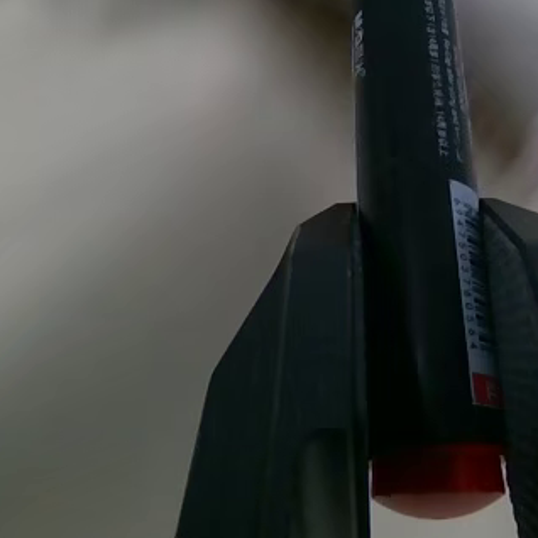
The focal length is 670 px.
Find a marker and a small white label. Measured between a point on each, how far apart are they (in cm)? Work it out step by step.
Marker: pixel (433, 378), depth ~ 7.5 cm
Small white label: pixel (462, 197), depth ~ 9.0 cm
Gap across the image ~ 2.1 cm
Depth gap = 9.0 - 7.5 = 1.5 cm
Distance = sqrt(gap across the image**2 + depth gap**2) = sqrt(2.1**2 + 1.5**2) = 2.6 cm
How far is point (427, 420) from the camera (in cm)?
7.3
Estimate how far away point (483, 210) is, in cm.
9.1
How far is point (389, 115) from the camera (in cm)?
9.7
